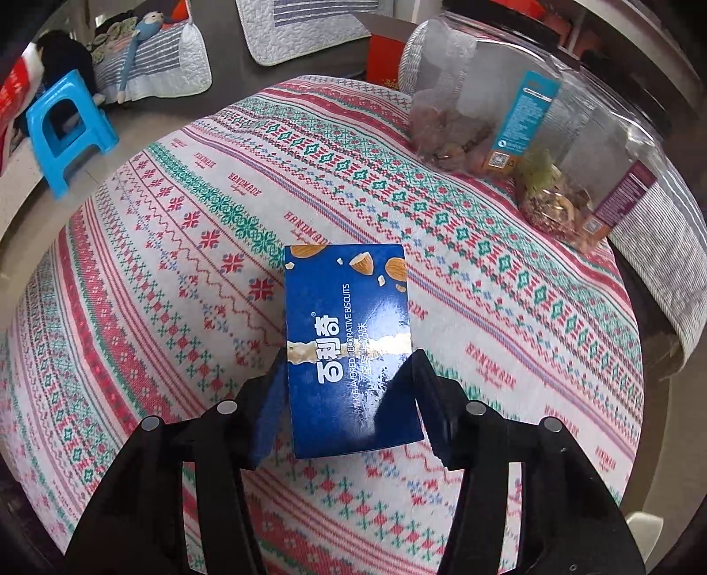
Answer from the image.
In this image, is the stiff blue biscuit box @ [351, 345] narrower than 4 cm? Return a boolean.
false
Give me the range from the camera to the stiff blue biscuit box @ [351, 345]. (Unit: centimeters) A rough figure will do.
11 cm
